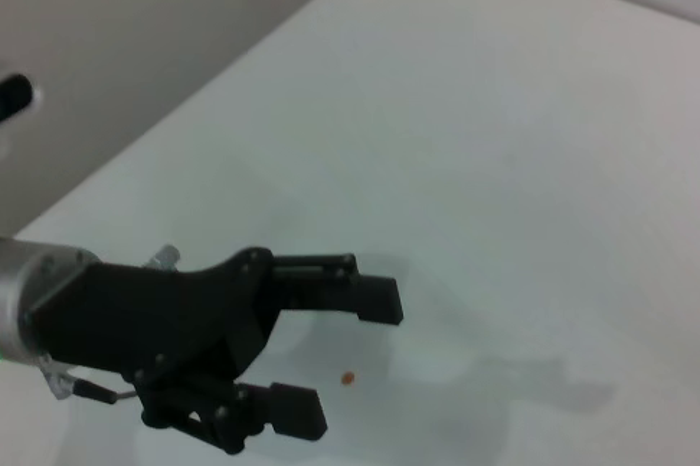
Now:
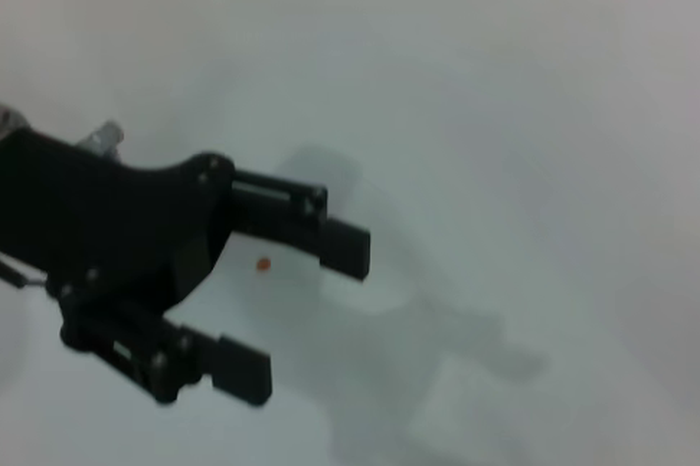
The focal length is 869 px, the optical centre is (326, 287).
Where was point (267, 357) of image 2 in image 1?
[313, 392]
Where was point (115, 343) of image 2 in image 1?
[191, 414]
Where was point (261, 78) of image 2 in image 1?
[305, 202]
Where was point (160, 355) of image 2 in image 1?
[222, 408]
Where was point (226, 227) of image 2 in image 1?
[275, 308]
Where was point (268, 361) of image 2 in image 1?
[316, 396]
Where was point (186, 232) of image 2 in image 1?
[234, 310]
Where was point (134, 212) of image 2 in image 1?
[190, 304]
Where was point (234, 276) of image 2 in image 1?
[307, 377]
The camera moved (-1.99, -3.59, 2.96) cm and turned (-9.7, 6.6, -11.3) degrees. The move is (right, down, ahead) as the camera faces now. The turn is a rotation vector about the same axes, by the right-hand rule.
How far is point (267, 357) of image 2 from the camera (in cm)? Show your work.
Same point in image 1: (313, 392)
Lens distortion: small
With the camera's turn undone = (313, 392) rotated by (9.7, -6.6, 11.3) degrees = (207, 231)
Shift in y = 231 - 357 = -126 px
Pixels from centre = 231 - 287 = -56 px
Depth = (focal length * move down - pixels from centre * move ahead) / shift = (869 * (-3.59) - (-56) * 2.96) / (-126) = (-3119.71 - (-165.76)) / (-126) = -2953.95 / (-126) = 23.4 cm
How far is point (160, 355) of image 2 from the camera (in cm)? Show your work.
Same point in image 1: (222, 408)
Lens distortion: small
With the camera's turn undone = (222, 408) rotated by (9.7, -6.6, 11.3) degrees = (112, 229)
Shift in y = 229 - 355 = -126 px
Pixels from centre = 229 - 287 = -58 px
Depth = (focal length * move down - pixels from centre * move ahead) / shift = (869 * (-3.59) - (-58) * 2.96) / (-126) = (-3119.71 - (-171.68)) / (-126) = -2948.03 / (-126) = 23.4 cm
